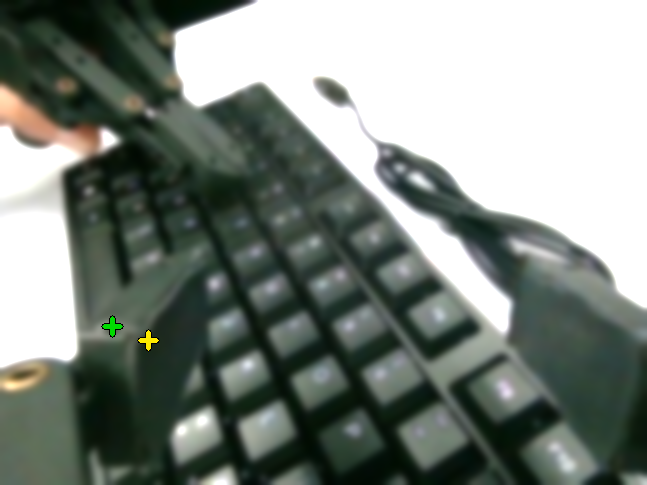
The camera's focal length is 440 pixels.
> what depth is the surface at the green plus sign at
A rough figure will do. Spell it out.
six centimetres
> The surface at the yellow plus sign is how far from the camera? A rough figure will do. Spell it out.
seven centimetres
